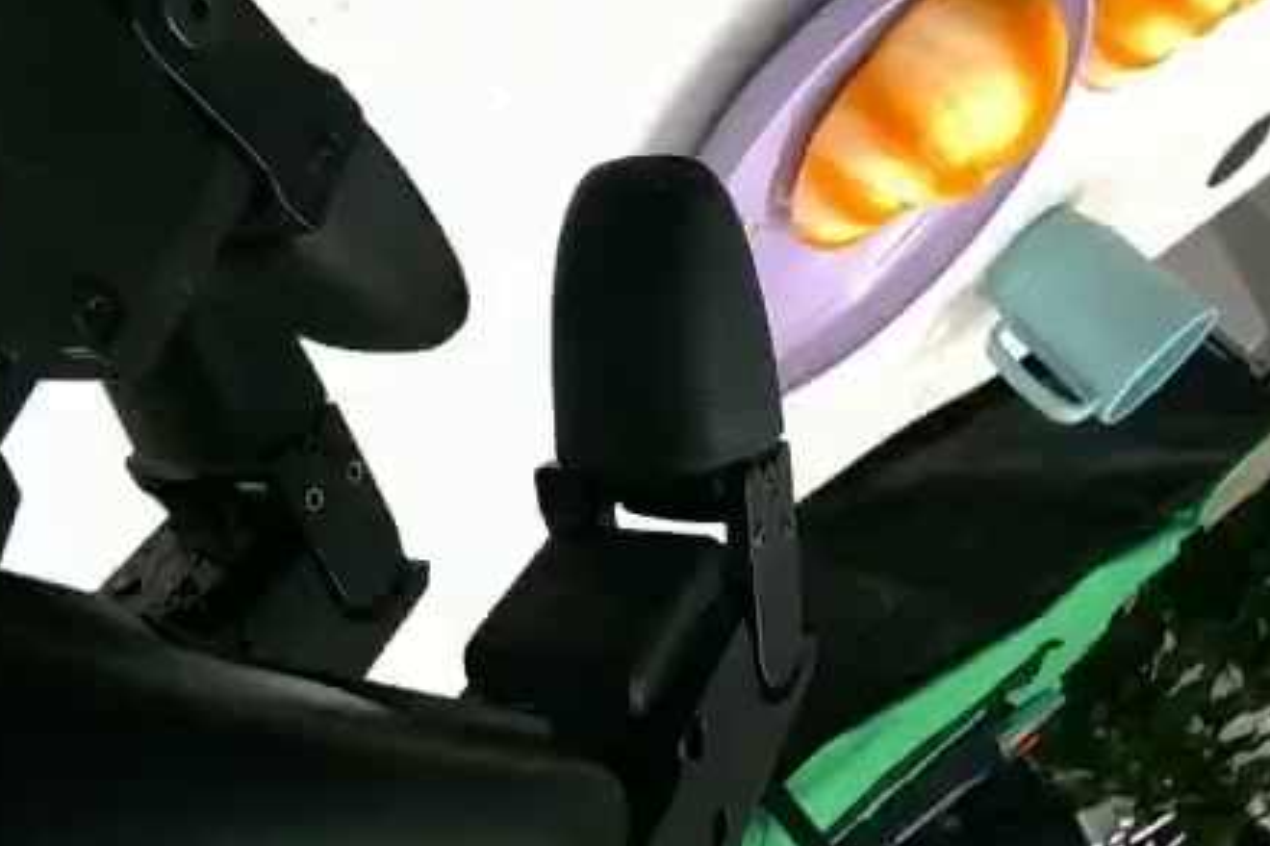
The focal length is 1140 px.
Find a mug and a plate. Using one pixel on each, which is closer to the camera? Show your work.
Mug: pixel (1101, 313), depth ≈ 56.1 cm
Plate: pixel (734, 122), depth ≈ 31.6 cm
Depths: 31.6 < 56.1
Closer: plate
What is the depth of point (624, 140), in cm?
31.1
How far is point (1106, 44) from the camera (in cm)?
43.2
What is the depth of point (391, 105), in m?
0.25
